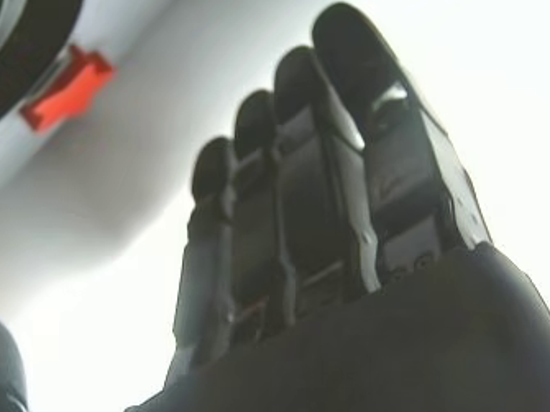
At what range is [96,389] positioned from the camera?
1.569 feet

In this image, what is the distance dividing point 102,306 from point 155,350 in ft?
0.20

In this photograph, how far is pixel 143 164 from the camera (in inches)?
16.39

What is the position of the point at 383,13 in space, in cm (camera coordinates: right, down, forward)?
(6.9, -12.4, 37.2)

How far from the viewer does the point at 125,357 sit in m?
0.47

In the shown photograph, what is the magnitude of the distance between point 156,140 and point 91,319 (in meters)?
0.17

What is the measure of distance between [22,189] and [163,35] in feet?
0.57

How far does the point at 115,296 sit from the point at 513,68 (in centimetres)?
34.5

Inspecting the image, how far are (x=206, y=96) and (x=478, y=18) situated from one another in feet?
0.61

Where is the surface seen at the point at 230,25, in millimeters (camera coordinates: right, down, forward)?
(-31, -121, 376)

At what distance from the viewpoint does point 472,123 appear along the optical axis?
0.39 metres

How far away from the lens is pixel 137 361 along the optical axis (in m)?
0.47

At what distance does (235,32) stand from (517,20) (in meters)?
0.18

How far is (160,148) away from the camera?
410 millimetres

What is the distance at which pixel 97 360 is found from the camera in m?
0.47

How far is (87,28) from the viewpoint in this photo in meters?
0.30

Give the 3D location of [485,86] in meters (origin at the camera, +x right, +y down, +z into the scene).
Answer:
(0.139, -0.079, 0.383)

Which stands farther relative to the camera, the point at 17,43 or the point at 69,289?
the point at 69,289

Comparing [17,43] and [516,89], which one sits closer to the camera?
[17,43]

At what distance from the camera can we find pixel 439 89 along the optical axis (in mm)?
385
